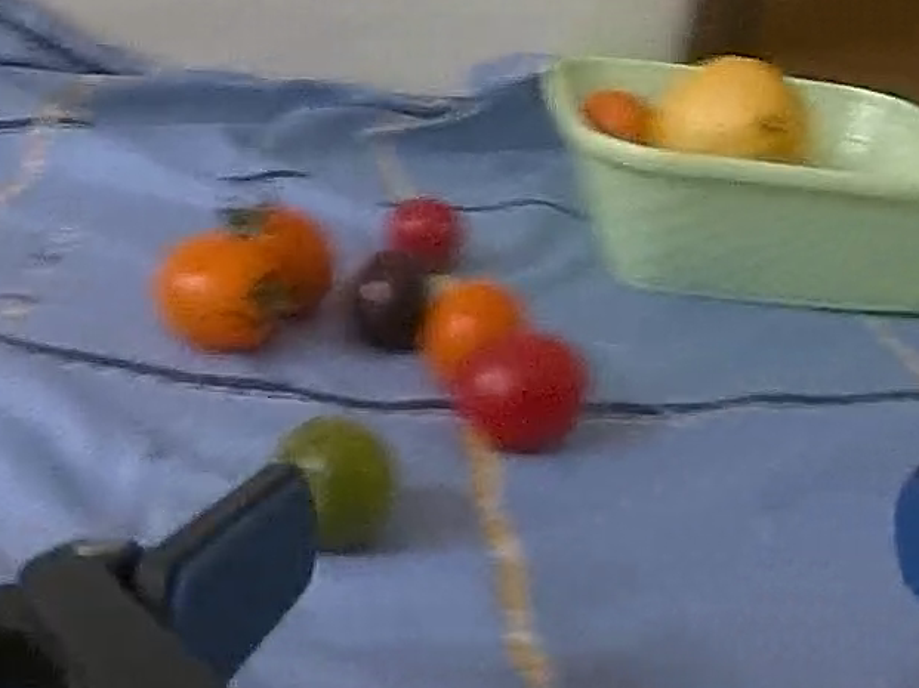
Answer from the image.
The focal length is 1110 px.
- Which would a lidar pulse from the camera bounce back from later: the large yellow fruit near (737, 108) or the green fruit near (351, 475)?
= the large yellow fruit
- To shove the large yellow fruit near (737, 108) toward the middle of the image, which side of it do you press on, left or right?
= right
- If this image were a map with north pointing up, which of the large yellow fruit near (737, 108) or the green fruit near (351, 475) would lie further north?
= the large yellow fruit
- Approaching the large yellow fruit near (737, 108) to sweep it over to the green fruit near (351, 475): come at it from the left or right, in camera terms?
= right
